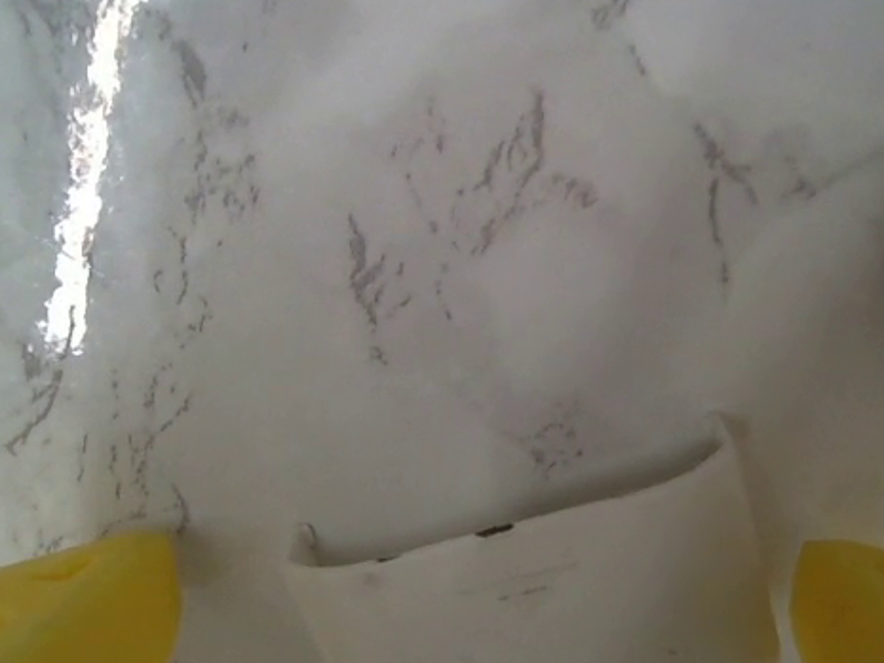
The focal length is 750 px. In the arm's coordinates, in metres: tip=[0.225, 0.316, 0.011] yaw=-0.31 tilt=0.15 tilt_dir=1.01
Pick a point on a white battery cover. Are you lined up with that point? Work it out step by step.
White battery cover: at (538, 603)
Going straight down, the gripper lands at: (485, 572)
Offset right in the picture: about 0.007 m
Offset up in the picture: about -0.005 m
Picture right, in the arm's axes = (cos(yaw), sin(yaw)) = (cos(-0.31), sin(-0.31)) = (0.952, -0.305)
Picture up, in the arm's axes = (-sin(yaw), cos(yaw)) = (0.305, 0.952)
Move = offset right * picture right + offset up * picture up = 0.007 * (0.952, -0.305) + (-0.005) * (0.305, 0.952) = (0.005, -0.007) m
Goal = tip + move = (0.225, 0.316) + (0.005, -0.007) = (0.230, 0.309) m
Distance to move = sqrt(0.005^2 + (-0.007)^2) = 0.009 m
Lined up (within 0.02 m)? 0.009 < 0.02, so yes
